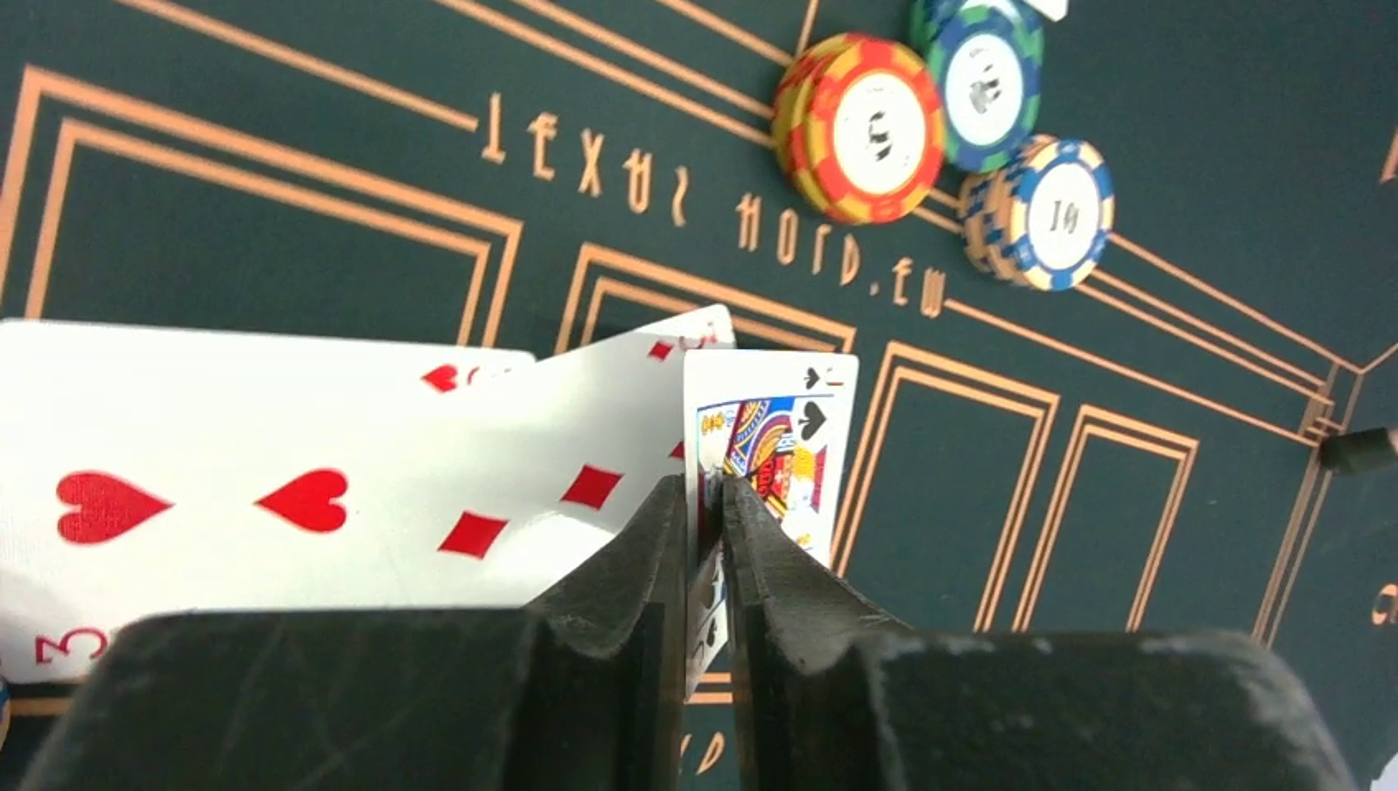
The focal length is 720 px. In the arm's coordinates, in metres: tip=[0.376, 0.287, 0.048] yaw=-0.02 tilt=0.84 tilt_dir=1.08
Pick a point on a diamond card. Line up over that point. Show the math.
Diamond card: pixel (561, 478)
Going straight down, the gripper lands at: (702, 531)
Error right in the picture: about -0.022 m
Error up in the picture: about 0.009 m
Picture right, in the arm's axes = (cos(yaw), sin(yaw)) = (cos(-0.02), sin(-0.02)) = (1.000, -0.020)
Picture up, in the arm's axes = (-sin(yaw), cos(yaw)) = (0.020, 1.000)
Move = error right * picture right + error up * picture up = -0.022 * (1.000, -0.020) + 0.009 * (0.020, 1.000) = (-0.022, 0.009) m
Goal = tip + move = (0.376, 0.287) + (-0.022, 0.009) = (0.354, 0.296) m
Distance to move = sqrt((-0.022)^2 + 0.009^2) = 0.024 m
Already lined up (within 0.02 m)? 0.024 >= 0.02, so no
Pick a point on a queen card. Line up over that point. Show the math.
Queen card: pixel (775, 445)
Going straight down, the gripper lands at: (702, 531)
Error right in the picture: about 0.016 m
Error up in the picture: about 0.017 m
Picture right, in the arm's axes = (cos(yaw), sin(yaw)) = (cos(-0.02), sin(-0.02)) = (1.000, -0.020)
Picture up, in the arm's axes = (-sin(yaw), cos(yaw)) = (0.020, 1.000)
Move = error right * picture right + error up * picture up = 0.016 * (1.000, -0.020) + 0.017 * (0.020, 1.000) = (0.016, 0.017) m
Goal = tip + move = (0.376, 0.287) + (0.016, 0.017) = (0.392, 0.304) m
Distance to move = sqrt(0.016^2 + 0.017^2) = 0.023 m
Already lined up (within 0.02 m)? 0.023 >= 0.02, so no
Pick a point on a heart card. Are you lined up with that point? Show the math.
Heart card: pixel (215, 495)
Going straight down, the gripper lands at: (702, 531)
Error right in the picture: about -0.087 m
Error up in the picture: about 0.011 m
Picture right, in the arm's axes = (cos(yaw), sin(yaw)) = (cos(-0.02), sin(-0.02)) = (1.000, -0.020)
Picture up, in the arm's axes = (-sin(yaw), cos(yaw)) = (0.020, 1.000)
Move = error right * picture right + error up * picture up = -0.087 * (1.000, -0.020) + 0.011 * (0.020, 1.000) = (-0.087, 0.013) m
Goal = tip + move = (0.376, 0.287) + (-0.087, 0.013) = (0.289, 0.300) m
Distance to move = sqrt((-0.087)^2 + 0.013^2) = 0.088 m
Lined up (within 0.02 m)? 0.088 >= 0.02, so no
